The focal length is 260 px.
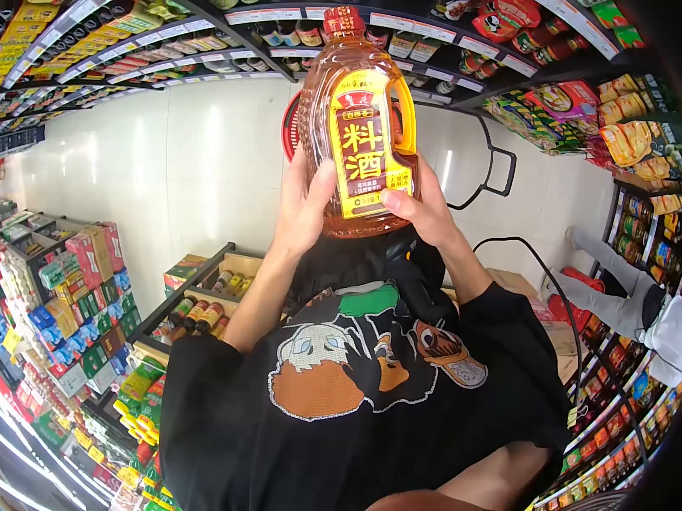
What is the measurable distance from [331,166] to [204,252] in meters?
1.514

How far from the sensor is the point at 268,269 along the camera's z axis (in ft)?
0.994

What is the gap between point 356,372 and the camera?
0.225 metres

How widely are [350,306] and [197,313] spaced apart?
2.747 ft

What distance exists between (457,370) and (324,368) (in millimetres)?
140

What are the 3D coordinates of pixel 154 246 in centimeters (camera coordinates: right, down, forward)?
(-123.1, -5.3, 142.2)

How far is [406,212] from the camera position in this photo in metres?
0.239

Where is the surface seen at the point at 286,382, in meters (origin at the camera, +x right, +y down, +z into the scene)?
(-0.048, 0.119, 0.220)

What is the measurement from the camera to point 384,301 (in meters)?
0.305

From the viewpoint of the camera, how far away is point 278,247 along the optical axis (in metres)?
0.290

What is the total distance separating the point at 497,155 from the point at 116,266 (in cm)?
252.6

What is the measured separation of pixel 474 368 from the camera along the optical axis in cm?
25.1

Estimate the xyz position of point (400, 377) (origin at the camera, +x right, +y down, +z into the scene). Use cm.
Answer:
(5.9, 11.5, 22.5)

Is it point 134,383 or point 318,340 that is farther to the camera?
point 134,383

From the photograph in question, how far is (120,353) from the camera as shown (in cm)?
143.6

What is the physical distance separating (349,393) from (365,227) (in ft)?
0.559

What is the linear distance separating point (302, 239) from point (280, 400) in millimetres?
157

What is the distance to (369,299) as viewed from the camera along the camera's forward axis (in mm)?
313

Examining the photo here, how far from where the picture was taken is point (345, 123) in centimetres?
19.7
